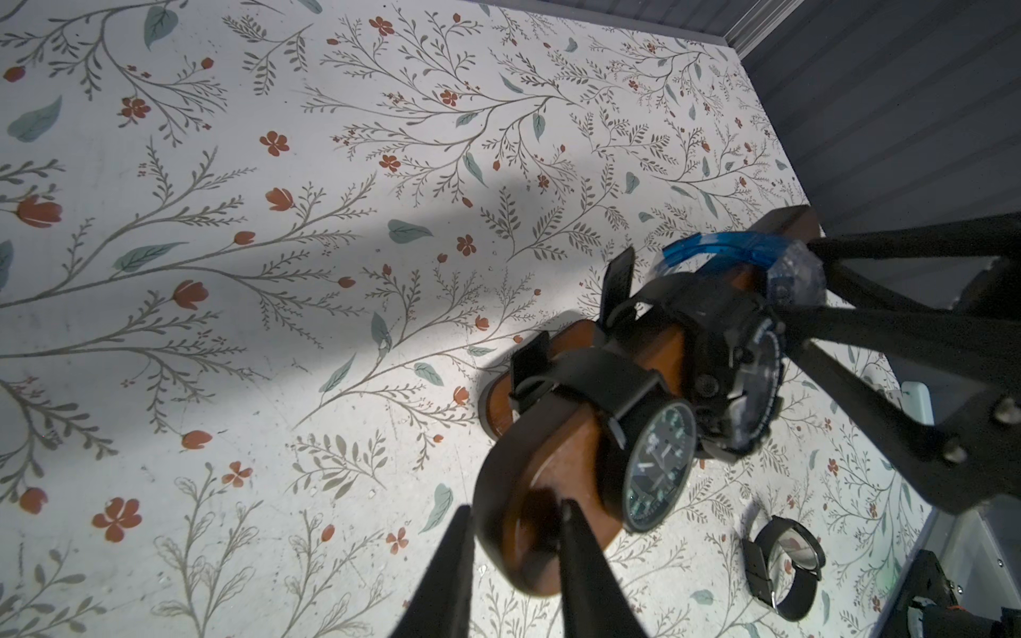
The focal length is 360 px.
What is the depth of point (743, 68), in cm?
65.8
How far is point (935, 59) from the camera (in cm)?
47.8
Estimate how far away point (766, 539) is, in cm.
31.4
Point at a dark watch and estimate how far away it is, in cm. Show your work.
Location: (785, 532)
Edge pixels: (758, 599), (808, 531)
Size in the image = √((808 - 758)² + (599 - 531)²) = 84 px
True size ≈ 7.0 cm
Depth = focal length · true size / size in the image = 360 · 7.0 / 84 = 30.0 cm
